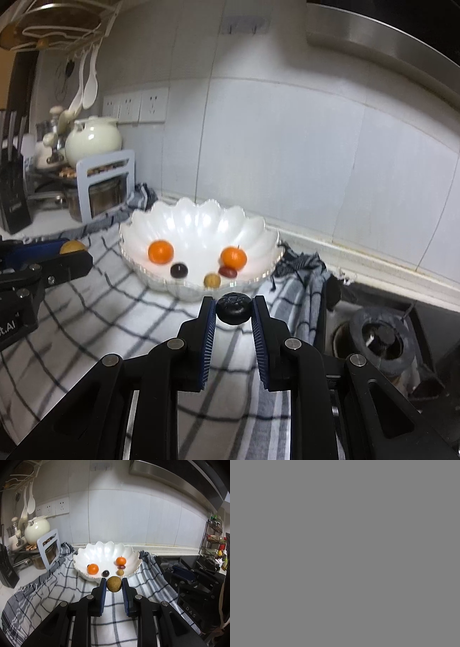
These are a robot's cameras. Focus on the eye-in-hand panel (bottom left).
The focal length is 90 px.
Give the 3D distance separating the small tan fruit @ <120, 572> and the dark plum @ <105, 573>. 6 cm
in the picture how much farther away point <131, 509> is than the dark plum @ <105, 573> 8 cm
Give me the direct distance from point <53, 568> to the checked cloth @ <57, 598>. 16 cm
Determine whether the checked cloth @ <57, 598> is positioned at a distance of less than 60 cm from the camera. yes
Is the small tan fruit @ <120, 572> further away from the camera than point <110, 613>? yes
